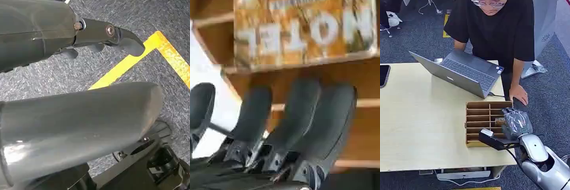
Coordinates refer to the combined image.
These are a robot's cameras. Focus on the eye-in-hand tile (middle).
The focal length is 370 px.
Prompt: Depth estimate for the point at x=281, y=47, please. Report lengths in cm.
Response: 13.6 centimetres

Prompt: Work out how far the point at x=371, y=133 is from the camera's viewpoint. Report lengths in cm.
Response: 18.4 centimetres

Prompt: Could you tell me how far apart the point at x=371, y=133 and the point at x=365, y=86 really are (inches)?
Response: 1.2 inches

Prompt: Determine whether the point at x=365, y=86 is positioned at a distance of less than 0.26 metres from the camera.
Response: yes

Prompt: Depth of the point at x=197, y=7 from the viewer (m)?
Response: 0.166 metres

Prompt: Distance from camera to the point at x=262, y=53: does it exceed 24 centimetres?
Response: no

